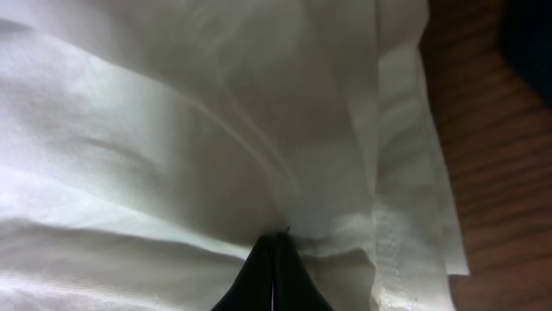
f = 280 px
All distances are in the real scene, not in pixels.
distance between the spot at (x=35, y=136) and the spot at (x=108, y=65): 4 cm
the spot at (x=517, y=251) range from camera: 9 cm
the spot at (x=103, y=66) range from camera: 8 cm
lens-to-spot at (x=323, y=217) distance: 9 cm
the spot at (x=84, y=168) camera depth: 10 cm
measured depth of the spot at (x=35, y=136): 9 cm
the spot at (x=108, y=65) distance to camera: 8 cm
